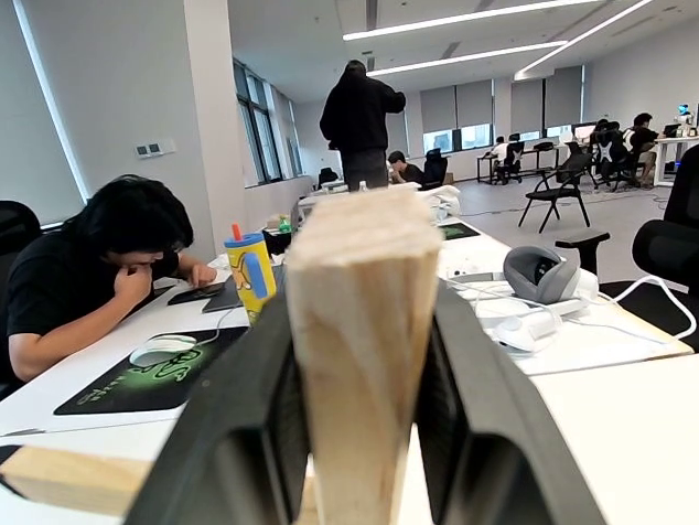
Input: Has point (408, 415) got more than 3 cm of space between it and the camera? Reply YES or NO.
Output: YES
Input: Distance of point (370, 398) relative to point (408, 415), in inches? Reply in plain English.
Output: Point (408, 415) and point (370, 398) are 0.4 in apart.
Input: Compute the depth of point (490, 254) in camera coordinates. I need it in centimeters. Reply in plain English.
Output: The depth of point (490, 254) is 101.0 cm.
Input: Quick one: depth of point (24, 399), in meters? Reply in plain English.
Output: In camera coordinates, point (24, 399) has a depth of 0.622 m.
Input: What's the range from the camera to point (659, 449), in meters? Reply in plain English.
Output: From the viewpoint of this photo, point (659, 449) is 0.314 m away.
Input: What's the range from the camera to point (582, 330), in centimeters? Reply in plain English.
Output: The distance from the camera to point (582, 330) is 54.2 cm.
